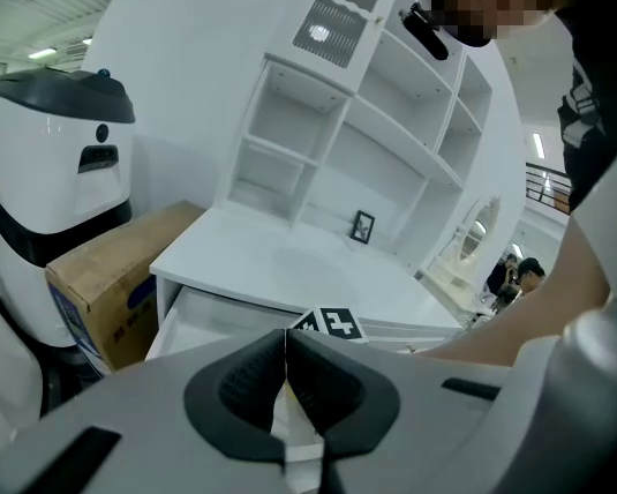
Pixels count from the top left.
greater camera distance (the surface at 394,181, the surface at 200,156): surface at 394,181
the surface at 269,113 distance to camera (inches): 25.1
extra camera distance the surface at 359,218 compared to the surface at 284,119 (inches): 11.8
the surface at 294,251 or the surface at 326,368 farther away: surface at 294,251
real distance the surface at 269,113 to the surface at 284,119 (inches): 2.8
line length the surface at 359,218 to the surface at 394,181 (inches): 11.9
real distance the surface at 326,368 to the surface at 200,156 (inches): 35.5
